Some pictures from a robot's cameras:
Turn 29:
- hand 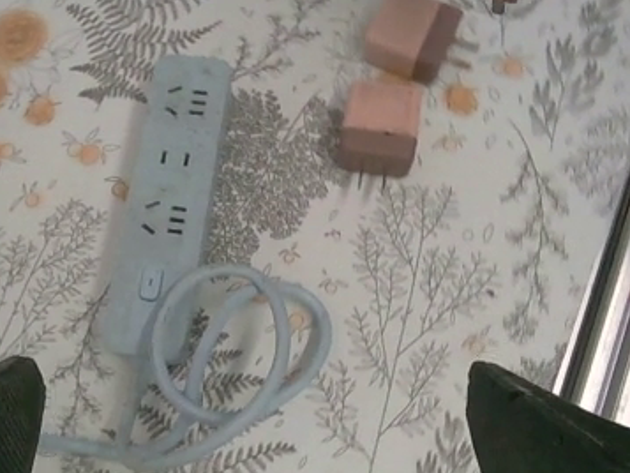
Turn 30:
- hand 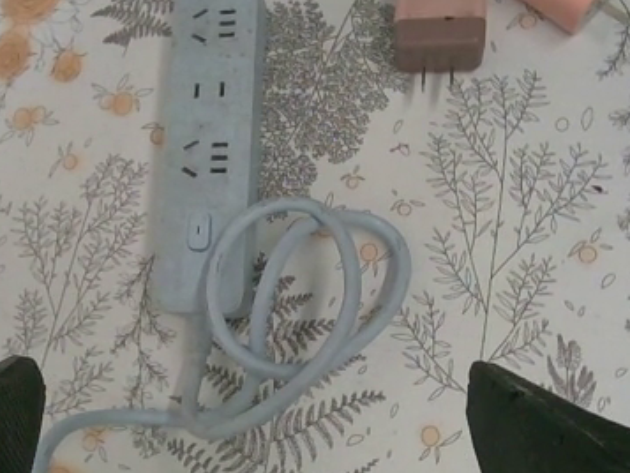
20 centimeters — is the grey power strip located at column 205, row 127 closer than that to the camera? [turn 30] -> Nope
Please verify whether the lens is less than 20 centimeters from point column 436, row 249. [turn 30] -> Nope
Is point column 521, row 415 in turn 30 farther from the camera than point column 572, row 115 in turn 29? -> Nope
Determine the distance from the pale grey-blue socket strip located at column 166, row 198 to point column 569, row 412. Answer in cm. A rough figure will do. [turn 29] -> 28
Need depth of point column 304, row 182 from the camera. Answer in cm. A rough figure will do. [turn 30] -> 35
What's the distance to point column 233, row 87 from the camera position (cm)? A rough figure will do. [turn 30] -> 34
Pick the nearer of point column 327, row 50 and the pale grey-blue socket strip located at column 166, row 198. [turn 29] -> pale grey-blue socket strip located at column 166, row 198
